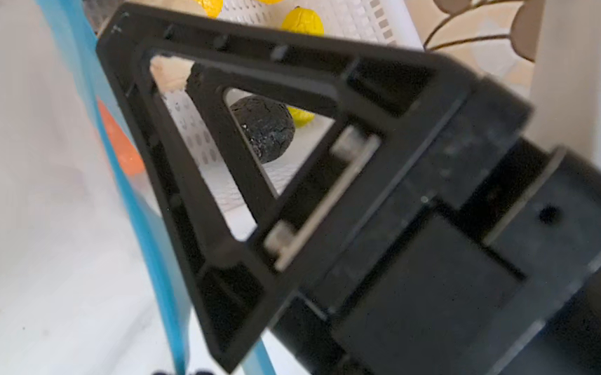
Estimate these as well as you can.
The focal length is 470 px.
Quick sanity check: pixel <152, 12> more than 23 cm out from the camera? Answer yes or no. no
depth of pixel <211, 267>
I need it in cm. 9.5 cm or so.
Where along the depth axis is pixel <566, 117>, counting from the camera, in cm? About 11.6 cm.
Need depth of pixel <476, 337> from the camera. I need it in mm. The depth is 84 mm.
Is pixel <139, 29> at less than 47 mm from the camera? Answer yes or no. no
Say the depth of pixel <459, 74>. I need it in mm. Pixel <459, 74> sits about 83 mm away.
